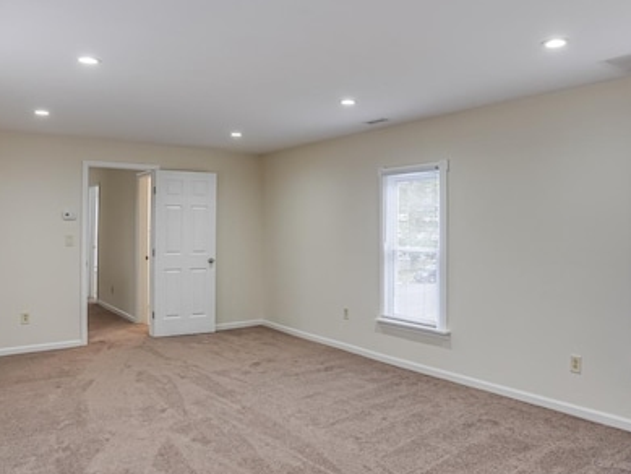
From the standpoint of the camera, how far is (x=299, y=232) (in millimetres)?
6722

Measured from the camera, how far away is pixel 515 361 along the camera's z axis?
13.9ft

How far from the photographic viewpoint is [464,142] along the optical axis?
15.1 feet

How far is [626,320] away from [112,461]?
3.33m

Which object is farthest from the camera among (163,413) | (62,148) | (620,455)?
(62,148)

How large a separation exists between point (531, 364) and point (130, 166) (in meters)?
4.88

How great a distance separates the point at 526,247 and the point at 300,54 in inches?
90.9

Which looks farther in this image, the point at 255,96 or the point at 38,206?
the point at 38,206

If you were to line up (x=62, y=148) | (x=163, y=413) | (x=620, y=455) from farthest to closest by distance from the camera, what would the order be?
1. (x=62, y=148)
2. (x=163, y=413)
3. (x=620, y=455)

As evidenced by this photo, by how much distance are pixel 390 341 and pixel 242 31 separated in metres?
3.54

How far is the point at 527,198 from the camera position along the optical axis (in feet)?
13.5

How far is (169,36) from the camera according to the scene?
2.88 metres

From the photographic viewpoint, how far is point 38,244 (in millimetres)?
5984

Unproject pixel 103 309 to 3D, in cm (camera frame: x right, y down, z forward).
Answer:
(-343, 115, 898)

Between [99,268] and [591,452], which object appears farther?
[99,268]

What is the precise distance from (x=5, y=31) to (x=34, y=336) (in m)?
4.08

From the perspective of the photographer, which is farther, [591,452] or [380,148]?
[380,148]

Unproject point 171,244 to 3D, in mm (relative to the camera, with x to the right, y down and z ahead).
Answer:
(-1779, 80, 6783)

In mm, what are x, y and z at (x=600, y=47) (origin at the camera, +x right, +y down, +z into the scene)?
(1615, -1069, 2941)

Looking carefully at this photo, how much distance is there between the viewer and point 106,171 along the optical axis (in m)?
8.86

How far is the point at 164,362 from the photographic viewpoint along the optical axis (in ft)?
18.0

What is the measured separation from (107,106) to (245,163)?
2.90 metres

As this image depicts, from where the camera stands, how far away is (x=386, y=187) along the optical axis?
544 centimetres
